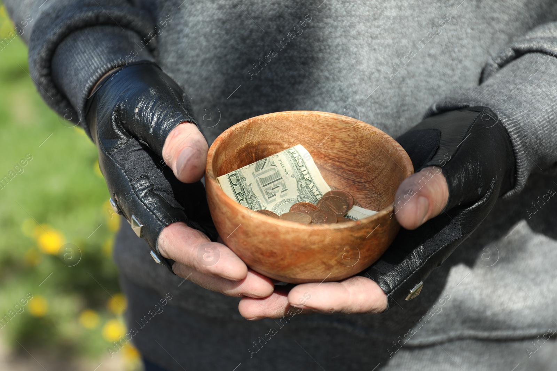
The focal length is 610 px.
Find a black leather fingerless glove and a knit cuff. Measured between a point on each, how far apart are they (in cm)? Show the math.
Black leather fingerless glove: at (140, 148), depth ≈ 36.5 cm
Knit cuff: at (91, 63), depth ≈ 38.4 cm
Difference in the image plane ≈ 6.5 cm
Depth difference = 38.4 - 36.5 = 1.9 cm
Straight-line distance = √(difference in the image plane² + depth difference²) = √(6.5² + 1.9²) = 6.8 cm
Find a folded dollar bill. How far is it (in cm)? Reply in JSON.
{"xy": [281, 183], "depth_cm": 40.0}
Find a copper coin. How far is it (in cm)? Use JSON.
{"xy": [296, 217], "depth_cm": 35.7}
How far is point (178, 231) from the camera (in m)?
0.332
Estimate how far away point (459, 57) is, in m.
0.396
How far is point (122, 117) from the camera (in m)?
0.355
